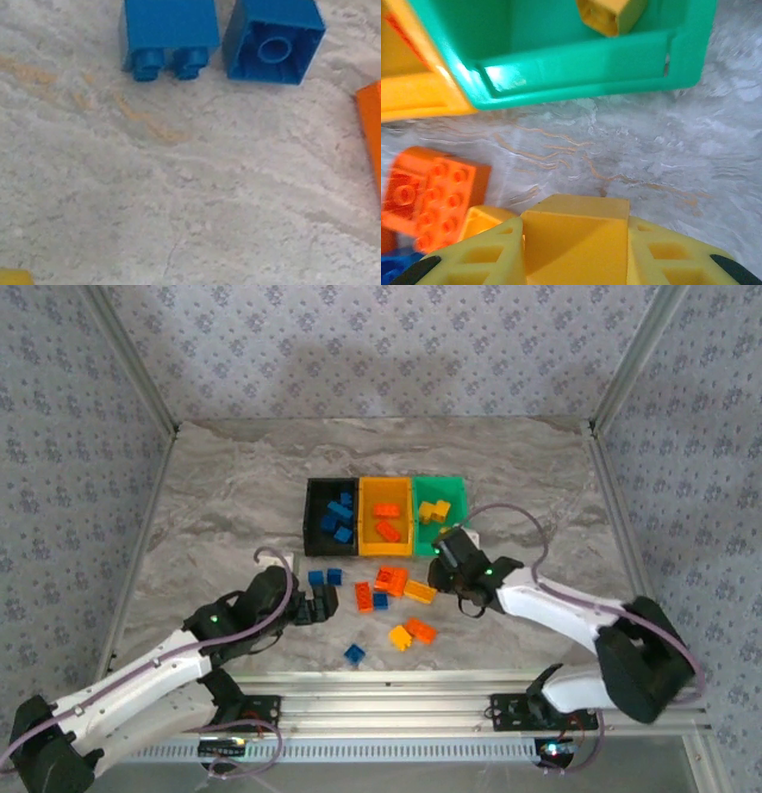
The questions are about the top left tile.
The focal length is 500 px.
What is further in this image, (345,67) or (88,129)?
(345,67)

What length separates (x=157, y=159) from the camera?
0.199 m

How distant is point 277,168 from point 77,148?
3.10 inches

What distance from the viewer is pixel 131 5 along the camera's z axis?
0.567 ft

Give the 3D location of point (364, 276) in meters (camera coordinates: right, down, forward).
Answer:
(0.074, 0.058, 0.208)

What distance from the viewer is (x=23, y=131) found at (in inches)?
7.52

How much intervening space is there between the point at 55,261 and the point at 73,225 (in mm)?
13

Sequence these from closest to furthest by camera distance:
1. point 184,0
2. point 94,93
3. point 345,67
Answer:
point 184,0
point 94,93
point 345,67

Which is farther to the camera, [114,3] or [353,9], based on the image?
[353,9]

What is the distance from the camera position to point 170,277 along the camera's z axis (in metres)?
0.193

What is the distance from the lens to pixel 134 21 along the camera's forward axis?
0.172 metres

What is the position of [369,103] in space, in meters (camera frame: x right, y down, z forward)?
(0.077, -0.017, 0.206)

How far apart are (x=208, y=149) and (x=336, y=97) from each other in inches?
2.53

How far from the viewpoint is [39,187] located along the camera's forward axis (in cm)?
18.9

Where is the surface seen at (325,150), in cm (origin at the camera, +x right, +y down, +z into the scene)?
(5.9, 0.4, 21.3)

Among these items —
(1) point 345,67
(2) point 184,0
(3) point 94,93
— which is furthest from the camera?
(1) point 345,67

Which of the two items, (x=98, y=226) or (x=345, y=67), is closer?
(x=98, y=226)

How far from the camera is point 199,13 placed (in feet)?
0.579

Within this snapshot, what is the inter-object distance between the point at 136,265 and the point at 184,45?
0.082 m

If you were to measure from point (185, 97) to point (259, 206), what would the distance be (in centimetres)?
5.3

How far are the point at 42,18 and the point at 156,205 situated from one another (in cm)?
8.3

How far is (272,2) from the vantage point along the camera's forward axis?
18.4cm

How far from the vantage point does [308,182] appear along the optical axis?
210 mm
